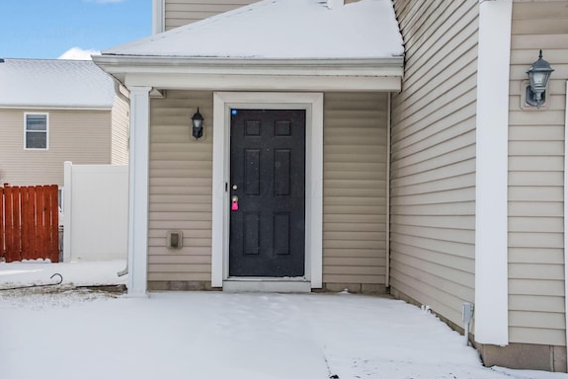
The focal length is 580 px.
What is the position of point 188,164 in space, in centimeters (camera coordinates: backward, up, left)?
(-642, 28, 106)

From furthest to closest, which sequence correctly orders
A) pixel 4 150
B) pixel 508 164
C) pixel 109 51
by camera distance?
1. pixel 4 150
2. pixel 109 51
3. pixel 508 164

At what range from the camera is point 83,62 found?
717 inches

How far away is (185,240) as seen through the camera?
21.0ft

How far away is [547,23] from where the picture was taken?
3749mm

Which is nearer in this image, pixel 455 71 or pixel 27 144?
pixel 455 71

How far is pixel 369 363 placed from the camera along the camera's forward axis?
3773mm

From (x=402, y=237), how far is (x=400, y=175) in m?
0.64

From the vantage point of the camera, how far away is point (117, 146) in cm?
1679

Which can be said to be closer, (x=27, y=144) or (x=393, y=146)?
(x=393, y=146)

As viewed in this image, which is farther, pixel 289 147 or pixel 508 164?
pixel 289 147

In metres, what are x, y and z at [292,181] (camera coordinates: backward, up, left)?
(-6.47, 0.09, -0.10)

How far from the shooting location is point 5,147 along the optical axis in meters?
15.8

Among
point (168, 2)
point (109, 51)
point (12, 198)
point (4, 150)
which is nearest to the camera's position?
point (109, 51)

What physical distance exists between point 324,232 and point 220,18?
104 inches

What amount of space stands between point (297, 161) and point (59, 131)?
37.3 feet

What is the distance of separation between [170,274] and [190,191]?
943 millimetres

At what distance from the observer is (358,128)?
21.2ft

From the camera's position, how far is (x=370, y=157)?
6.45 m

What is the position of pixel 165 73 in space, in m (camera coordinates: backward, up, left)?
(-5.71, 1.15, 1.17)

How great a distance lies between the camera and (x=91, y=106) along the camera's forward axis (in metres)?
15.8

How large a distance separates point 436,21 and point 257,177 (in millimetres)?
2565

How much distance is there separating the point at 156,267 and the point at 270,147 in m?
1.83
